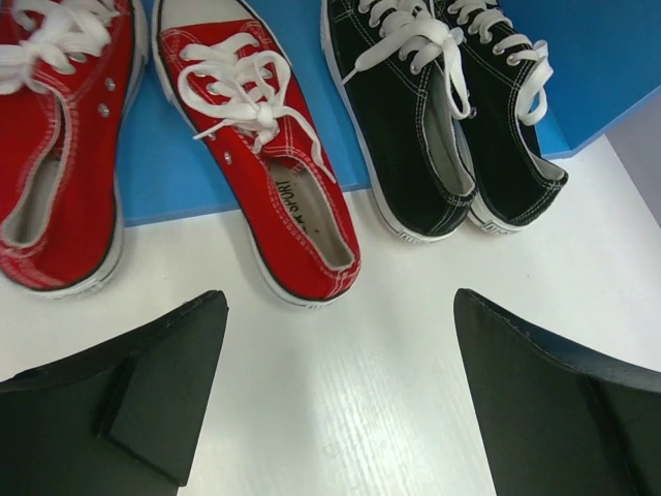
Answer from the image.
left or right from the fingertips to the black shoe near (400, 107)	Right.
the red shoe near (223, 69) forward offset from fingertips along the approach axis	6 in.
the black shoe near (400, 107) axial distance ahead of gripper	6 in.
